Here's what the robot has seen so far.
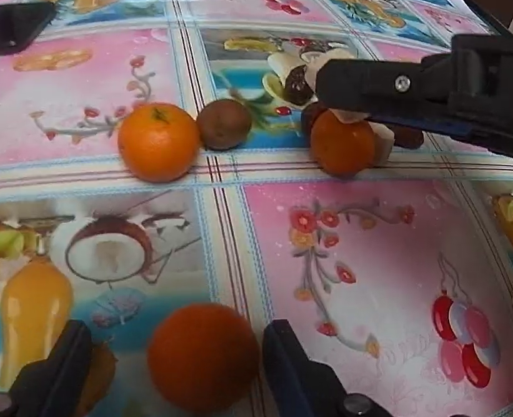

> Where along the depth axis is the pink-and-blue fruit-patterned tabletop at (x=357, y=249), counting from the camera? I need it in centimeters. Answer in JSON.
{"answer_cm": 16.4}
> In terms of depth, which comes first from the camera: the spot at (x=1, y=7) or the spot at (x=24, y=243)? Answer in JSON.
{"answer": "spot at (x=24, y=243)"}
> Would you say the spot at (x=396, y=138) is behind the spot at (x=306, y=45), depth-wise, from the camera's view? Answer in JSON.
{"answer": false}
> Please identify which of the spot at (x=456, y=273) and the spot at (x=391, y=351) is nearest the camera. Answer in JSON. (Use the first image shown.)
{"answer": "spot at (x=391, y=351)"}
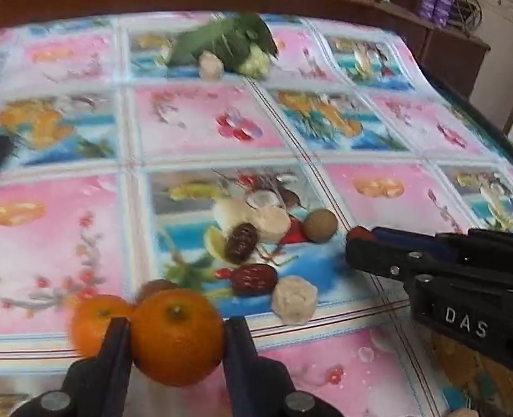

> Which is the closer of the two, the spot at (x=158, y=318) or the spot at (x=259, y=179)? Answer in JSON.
{"answer": "spot at (x=158, y=318)"}
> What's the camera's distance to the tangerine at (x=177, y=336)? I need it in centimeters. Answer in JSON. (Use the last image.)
{"answer_cm": 10.7}
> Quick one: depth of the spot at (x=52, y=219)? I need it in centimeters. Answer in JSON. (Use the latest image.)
{"answer_cm": 22.7}
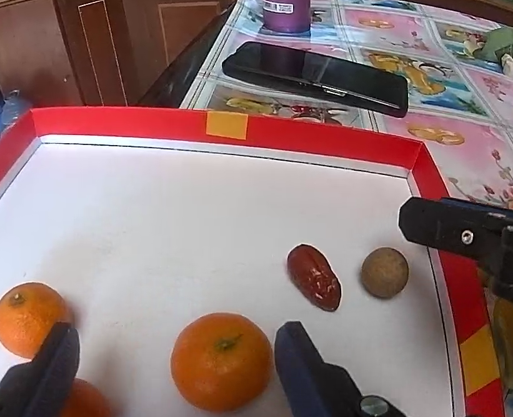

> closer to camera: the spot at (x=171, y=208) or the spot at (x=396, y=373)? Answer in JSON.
{"answer": "spot at (x=396, y=373)"}
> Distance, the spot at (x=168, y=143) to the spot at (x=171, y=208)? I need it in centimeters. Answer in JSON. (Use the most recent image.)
{"answer_cm": 5.5}
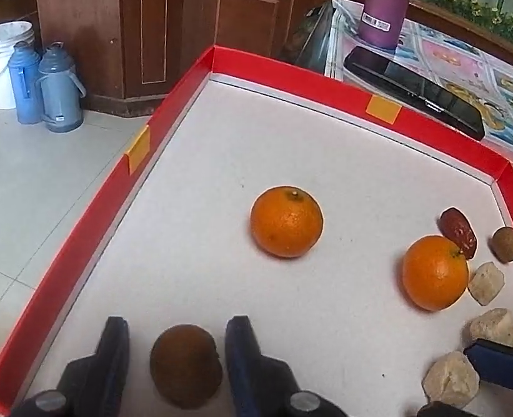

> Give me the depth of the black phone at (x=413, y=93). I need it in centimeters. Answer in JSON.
{"answer_cm": 36.6}
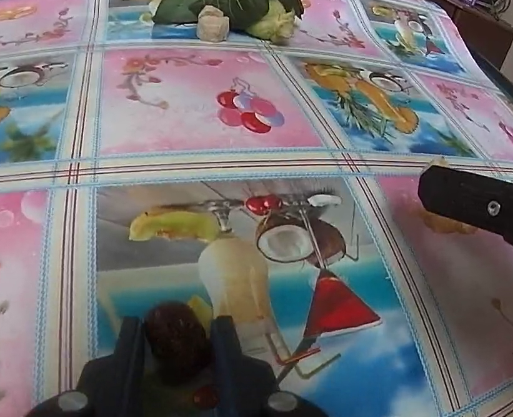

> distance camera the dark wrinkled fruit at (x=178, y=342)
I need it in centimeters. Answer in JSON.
{"answer_cm": 11.2}
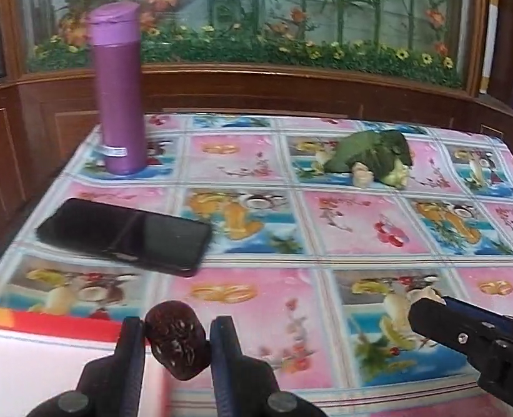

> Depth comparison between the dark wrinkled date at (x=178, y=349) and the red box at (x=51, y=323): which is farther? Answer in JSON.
{"answer": "red box"}
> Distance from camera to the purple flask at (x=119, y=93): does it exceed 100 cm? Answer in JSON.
{"answer": false}
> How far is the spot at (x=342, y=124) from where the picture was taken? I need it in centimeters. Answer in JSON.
{"answer_cm": 63.7}
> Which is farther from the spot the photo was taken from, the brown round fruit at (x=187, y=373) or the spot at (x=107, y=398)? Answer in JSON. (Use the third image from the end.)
{"answer": "brown round fruit at (x=187, y=373)"}
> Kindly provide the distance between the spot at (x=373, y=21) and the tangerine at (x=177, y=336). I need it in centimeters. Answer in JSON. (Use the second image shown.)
{"answer_cm": 150.6}
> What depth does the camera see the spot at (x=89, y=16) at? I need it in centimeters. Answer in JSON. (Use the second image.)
{"answer_cm": 102.9}
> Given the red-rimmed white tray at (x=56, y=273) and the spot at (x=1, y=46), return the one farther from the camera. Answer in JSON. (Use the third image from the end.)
{"answer": "spot at (x=1, y=46)"}
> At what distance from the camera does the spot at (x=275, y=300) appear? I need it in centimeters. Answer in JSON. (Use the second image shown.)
{"answer_cm": 20.4}
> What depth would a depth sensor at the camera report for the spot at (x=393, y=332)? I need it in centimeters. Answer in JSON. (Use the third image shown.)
{"answer_cm": 16.1}
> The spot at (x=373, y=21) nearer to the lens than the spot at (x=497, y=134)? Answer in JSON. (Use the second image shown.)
{"answer": false}
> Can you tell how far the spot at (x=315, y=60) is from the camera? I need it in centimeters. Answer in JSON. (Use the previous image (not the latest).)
{"answer_cm": 30.8}
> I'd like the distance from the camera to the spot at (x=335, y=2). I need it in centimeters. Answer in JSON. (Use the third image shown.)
{"answer_cm": 53.8}
